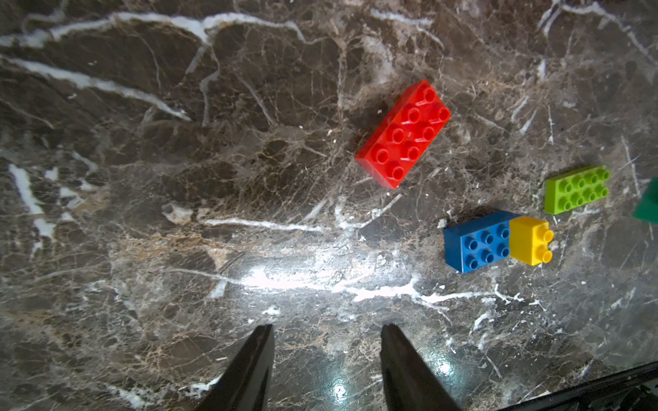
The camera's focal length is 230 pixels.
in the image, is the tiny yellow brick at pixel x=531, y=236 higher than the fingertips yes
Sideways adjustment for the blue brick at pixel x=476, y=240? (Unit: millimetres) right by 119 millimetres
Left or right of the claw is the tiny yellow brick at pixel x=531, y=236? right
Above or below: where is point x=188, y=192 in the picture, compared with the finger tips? above
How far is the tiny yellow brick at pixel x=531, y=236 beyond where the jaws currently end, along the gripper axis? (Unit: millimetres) 86 millimetres
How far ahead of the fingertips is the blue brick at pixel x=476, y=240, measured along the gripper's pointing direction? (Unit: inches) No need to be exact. 4 inches
